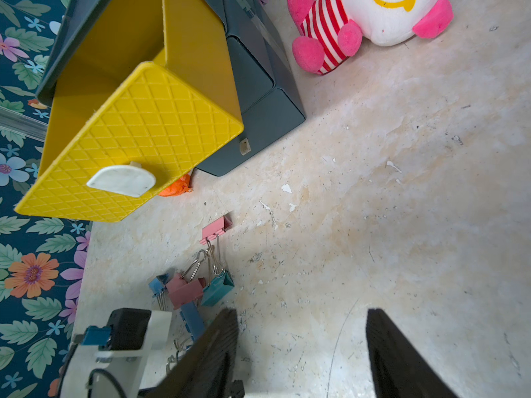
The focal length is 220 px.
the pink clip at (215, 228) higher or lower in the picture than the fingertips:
higher
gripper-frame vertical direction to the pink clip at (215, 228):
down
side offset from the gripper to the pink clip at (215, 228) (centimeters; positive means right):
-12.6
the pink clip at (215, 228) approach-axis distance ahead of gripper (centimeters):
21.7
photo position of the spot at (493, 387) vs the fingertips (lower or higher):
lower
